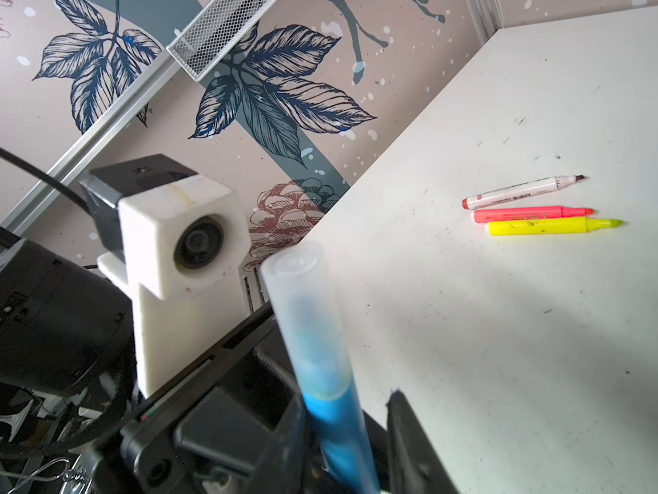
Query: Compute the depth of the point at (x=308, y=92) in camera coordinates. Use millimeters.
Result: 592 millimeters
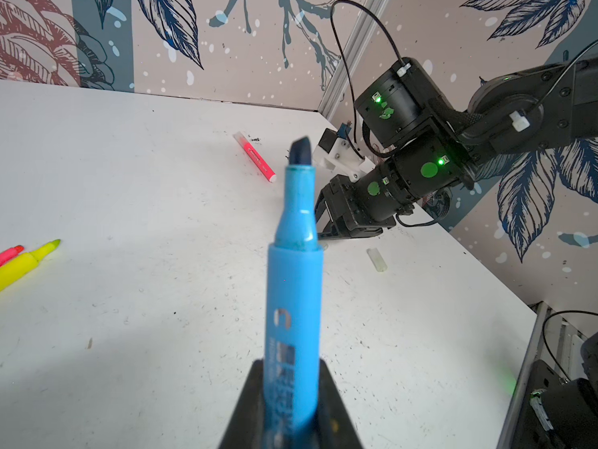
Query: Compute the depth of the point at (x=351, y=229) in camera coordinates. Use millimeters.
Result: 323 millimeters
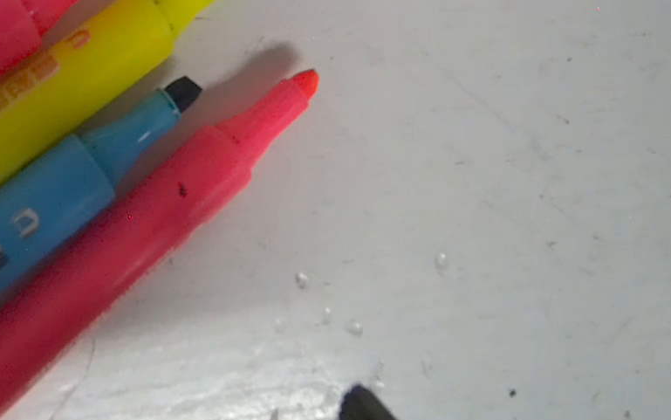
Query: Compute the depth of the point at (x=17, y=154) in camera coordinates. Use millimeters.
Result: 97 millimeters
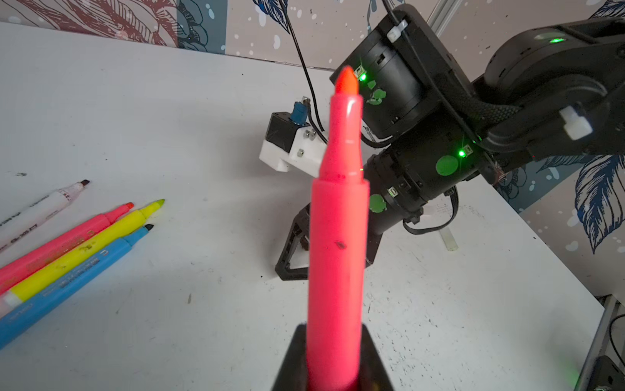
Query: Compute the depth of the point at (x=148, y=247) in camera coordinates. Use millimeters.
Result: 262 millimeters
